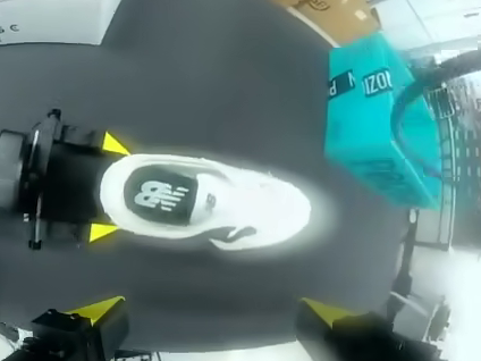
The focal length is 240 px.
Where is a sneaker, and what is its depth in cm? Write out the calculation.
Pixel: (224, 201)
Edge pixels: (198, 236), (212, 160)
Apparent span = sqrt((212 - 198)**2 + (236 - 160)**2) = 77 px
Actual span ~ 7.8 cm
Depth = focal length * actual span / apparent span = 240 * 7.8 / 77 = 24.3 cm
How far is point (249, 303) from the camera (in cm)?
37.7
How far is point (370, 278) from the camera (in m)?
0.555
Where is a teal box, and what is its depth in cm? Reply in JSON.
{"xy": [371, 122], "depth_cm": 32.2}
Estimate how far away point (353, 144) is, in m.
0.358
